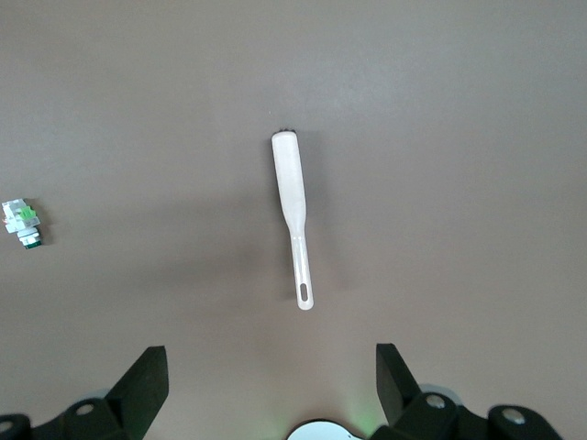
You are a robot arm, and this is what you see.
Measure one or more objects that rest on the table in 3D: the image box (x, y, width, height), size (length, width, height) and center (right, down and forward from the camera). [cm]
1. white plastic spatula: [271, 131, 43, 179], [29.6, 4.0, 3.9], [0.4, 0.4, 59.6] cm

